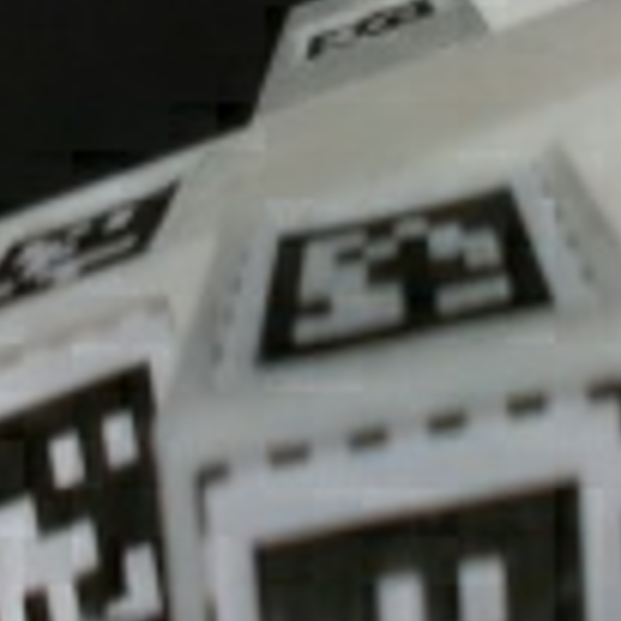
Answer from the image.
Question: Could you estimate how much farther the spot at (99, 117) is from the camera than the spot at (9, 461) (cm)? Just the number.
Answer: 10.4

Question: How far off is the spot at (189, 51) from whoever took this picture (cm)? Just the number.
Answer: 18.8

Question: What distance is the spot at (165, 93) from the camera at (cm)? Just the number.
Answer: 18.9

Question: What's the straight distance from the spot at (165, 93) over to the spot at (99, 117) (cm)? Just the number.
Answer: 1.4

